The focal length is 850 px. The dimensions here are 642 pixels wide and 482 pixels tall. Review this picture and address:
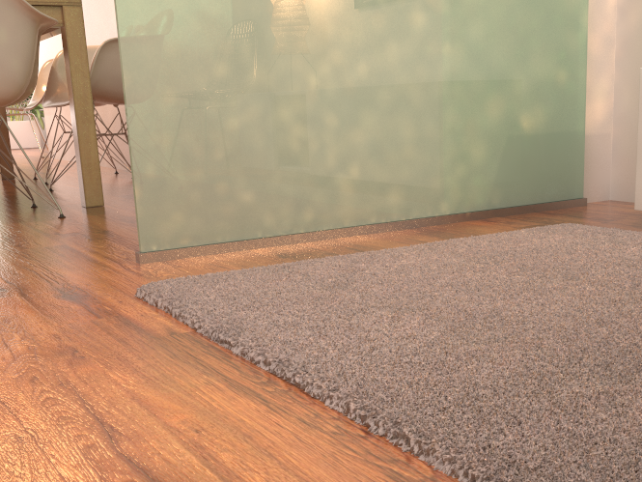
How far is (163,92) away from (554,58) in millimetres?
1325

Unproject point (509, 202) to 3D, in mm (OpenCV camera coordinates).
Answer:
(616, -126, 2784)

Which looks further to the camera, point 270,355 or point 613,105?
point 613,105

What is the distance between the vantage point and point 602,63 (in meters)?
2.97

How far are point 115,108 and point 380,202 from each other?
3.60 meters

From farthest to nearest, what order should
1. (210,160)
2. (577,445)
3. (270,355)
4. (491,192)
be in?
(491,192) > (210,160) > (270,355) > (577,445)

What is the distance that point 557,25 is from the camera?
110 inches

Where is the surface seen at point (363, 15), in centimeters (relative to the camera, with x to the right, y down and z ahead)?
(12, -62, 244)

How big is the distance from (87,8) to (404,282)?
489cm

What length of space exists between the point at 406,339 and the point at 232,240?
42.7 inches

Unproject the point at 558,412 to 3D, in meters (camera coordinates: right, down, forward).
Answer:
(0.28, 0.20, 0.97)

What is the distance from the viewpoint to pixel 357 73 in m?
2.45

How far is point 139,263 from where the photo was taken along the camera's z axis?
220 centimetres

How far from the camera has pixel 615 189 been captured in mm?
3046

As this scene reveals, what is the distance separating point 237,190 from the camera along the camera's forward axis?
232cm

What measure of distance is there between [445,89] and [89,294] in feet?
4.22

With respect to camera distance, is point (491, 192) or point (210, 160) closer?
point (210, 160)

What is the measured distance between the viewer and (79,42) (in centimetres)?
349

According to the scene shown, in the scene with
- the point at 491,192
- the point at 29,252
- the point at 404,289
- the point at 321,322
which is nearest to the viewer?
the point at 321,322

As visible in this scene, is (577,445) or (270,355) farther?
(270,355)

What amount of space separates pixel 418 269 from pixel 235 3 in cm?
89

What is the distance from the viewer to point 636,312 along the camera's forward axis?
55.2 inches

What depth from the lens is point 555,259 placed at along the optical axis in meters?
1.89
